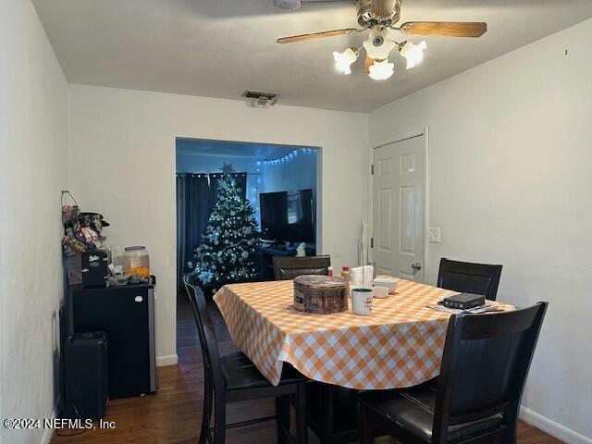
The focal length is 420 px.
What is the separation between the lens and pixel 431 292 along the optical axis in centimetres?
238

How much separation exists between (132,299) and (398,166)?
2.58 meters

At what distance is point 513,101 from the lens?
278cm

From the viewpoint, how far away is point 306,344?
158 cm

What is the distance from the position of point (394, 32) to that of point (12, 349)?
2.51 m

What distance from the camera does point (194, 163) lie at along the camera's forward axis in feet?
24.1

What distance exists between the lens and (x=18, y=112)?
1862mm

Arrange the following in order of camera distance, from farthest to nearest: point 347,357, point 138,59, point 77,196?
point 77,196
point 138,59
point 347,357

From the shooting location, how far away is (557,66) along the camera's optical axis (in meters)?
2.50

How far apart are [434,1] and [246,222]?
472 centimetres

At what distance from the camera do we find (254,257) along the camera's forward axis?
6.53m

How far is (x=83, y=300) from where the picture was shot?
2.87 meters

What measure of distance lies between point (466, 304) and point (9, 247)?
1.97m

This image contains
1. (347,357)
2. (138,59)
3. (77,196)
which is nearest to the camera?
(347,357)

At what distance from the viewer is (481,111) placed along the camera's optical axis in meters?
3.03

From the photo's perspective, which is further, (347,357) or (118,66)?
(118,66)

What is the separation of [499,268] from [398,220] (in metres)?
1.58

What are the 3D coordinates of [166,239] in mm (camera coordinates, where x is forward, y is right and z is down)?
(3680, -1137, 151)

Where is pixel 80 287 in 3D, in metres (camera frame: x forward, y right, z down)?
(3.04, -1.57, 0.48)

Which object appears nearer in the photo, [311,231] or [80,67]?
[80,67]

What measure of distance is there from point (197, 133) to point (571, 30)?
285cm

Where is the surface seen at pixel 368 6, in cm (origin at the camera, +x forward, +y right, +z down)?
(193, 34, -100)

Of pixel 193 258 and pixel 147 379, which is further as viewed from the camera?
pixel 193 258
